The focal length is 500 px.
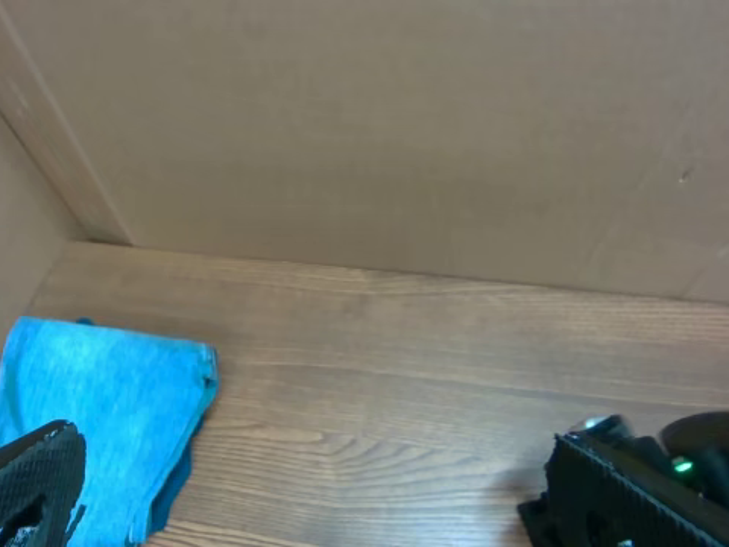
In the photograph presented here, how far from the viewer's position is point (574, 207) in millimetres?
610

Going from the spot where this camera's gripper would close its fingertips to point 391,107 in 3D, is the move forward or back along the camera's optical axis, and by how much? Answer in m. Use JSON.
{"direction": "forward", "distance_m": 0.423}

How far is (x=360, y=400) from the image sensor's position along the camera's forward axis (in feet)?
2.072

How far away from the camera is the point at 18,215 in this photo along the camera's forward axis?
26.13 inches

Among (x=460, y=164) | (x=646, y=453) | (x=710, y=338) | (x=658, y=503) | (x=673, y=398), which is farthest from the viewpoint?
(x=710, y=338)

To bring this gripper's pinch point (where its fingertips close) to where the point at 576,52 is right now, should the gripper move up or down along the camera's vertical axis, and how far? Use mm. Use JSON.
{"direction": "up", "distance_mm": 232}

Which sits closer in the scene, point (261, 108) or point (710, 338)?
point (261, 108)

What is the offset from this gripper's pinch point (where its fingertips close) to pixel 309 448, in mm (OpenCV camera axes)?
(-58, 178, 498)

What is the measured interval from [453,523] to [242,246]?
465 mm

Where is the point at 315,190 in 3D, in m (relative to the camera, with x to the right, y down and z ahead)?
(-0.064, -0.105, 0.627)

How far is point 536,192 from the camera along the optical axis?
1.960ft

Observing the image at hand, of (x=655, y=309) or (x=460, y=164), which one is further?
(x=655, y=309)

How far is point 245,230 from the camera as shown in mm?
708

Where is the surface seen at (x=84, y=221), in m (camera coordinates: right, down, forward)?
(-0.448, -0.084, 0.751)

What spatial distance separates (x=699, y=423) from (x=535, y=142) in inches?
12.01

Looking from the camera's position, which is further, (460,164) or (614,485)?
(460,164)

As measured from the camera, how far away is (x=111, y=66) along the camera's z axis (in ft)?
1.645

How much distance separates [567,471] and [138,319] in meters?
0.706

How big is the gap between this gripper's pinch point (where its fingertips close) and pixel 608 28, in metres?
0.475

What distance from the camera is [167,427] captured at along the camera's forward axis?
1.699 feet

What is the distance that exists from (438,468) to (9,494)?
0.568 m

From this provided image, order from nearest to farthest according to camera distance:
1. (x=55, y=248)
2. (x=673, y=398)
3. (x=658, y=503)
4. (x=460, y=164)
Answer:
(x=658, y=503) < (x=460, y=164) < (x=673, y=398) < (x=55, y=248)

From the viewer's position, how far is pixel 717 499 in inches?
13.23

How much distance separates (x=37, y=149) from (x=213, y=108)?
0.302 m

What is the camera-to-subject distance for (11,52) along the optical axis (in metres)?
0.499

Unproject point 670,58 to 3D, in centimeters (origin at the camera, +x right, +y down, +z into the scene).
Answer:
(26.9, -19.0, 45.9)

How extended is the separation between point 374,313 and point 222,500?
1.020ft
